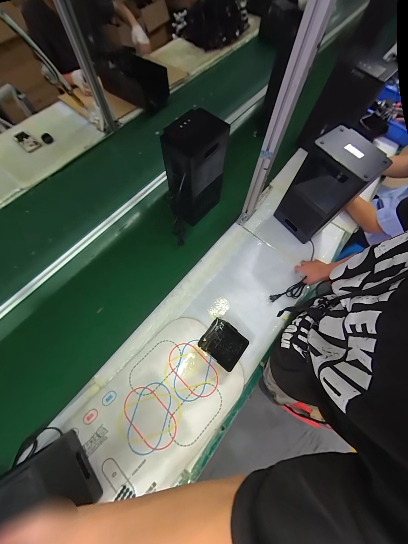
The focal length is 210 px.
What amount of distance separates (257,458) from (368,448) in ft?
4.762

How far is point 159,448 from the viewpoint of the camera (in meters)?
0.617

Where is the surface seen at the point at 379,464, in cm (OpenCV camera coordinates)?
(12.0, 13.1, 14.2)

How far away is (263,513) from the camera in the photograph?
0.217m

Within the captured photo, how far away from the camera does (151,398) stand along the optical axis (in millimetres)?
665

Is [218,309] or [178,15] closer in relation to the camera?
[218,309]

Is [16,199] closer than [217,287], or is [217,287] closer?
[217,287]

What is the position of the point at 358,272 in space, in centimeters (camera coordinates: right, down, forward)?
(23.7, 0.1, 31.7)

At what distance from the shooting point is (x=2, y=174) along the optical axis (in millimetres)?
1068

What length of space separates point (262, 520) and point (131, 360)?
0.576 m

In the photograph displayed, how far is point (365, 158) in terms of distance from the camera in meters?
0.588

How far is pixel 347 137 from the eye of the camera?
0.610m

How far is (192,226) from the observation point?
3.057ft

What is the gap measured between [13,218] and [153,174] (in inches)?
28.90

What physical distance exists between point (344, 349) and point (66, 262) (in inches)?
36.42

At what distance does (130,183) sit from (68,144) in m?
0.324

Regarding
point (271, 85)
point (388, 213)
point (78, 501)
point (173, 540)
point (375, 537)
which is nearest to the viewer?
point (375, 537)

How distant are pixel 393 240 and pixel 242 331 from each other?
0.567m

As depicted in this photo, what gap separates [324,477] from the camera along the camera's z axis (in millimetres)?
182

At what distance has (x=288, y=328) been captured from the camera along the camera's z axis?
0.493m

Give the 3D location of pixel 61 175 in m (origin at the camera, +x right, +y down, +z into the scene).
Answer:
(-0.693, -0.468, 1.007)

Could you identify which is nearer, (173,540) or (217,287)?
(173,540)

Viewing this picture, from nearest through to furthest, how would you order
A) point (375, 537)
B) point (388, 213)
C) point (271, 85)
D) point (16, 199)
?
point (375, 537) → point (388, 213) → point (16, 199) → point (271, 85)
